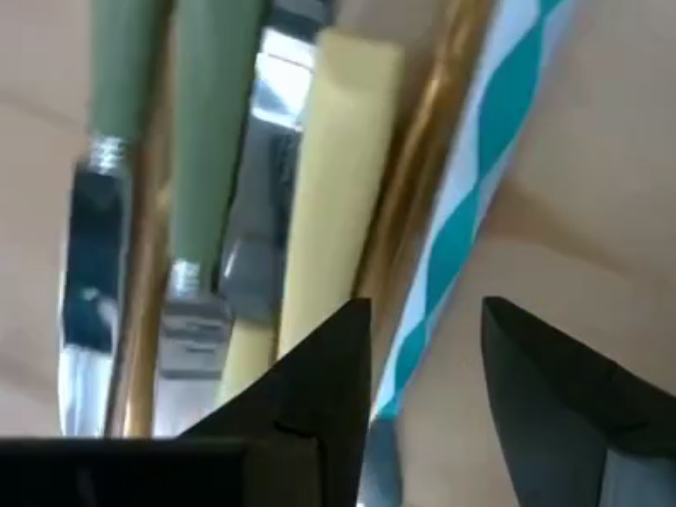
sideways move to the utensil handle at <361, 64>: left 0.6 in
Own-frame vertical TCP shift toward the utensil handle at <361, 64>: up
fingertips to the utensil handle at <361, 64> along approach axis: 0.6 in
